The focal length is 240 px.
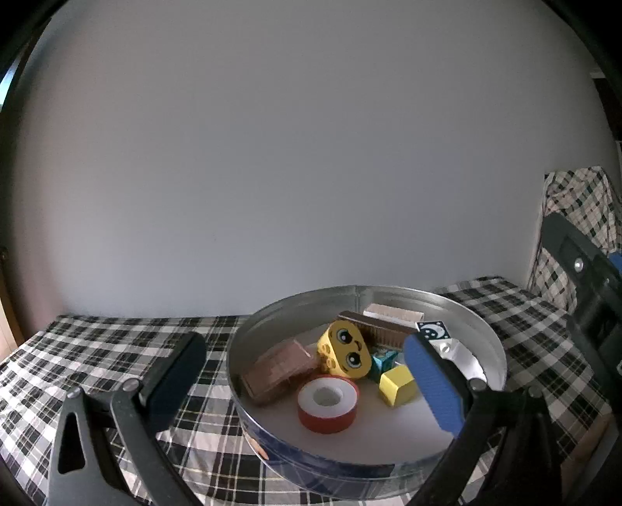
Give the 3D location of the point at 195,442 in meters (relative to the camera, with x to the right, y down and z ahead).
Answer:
(-0.098, 0.158, 0.154)

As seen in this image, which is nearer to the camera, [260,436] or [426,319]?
[260,436]

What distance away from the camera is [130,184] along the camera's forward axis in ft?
1.098

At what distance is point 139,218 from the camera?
353 mm

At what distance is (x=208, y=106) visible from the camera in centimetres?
30.9

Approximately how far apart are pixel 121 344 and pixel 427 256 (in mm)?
580

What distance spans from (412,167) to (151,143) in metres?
0.469

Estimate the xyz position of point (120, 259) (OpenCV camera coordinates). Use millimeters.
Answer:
(-362, -14, 368)

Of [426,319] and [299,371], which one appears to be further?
[426,319]

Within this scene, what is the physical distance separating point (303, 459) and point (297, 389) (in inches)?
3.66

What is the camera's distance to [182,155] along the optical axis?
0.332m

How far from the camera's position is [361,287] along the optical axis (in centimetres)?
32.7

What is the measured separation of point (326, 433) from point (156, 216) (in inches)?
16.08

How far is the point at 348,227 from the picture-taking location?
1.270 ft

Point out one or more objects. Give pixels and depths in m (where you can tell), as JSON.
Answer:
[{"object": "white moon brick", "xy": [434, 331], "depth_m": 0.199}, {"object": "round metal tin", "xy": [280, 323], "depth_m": 0.297}, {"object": "red tape roll", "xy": [327, 401], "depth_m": 0.181}, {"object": "checked cloth", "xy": [97, 350]}, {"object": "yellow face brick", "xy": [345, 350], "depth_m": 0.213}, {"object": "yellow cube", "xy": [398, 385], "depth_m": 0.175}]

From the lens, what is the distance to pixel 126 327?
0.353 metres

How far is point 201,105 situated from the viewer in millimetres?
307

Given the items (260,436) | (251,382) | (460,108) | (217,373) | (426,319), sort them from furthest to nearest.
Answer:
1. (460,108)
2. (426,319)
3. (217,373)
4. (251,382)
5. (260,436)
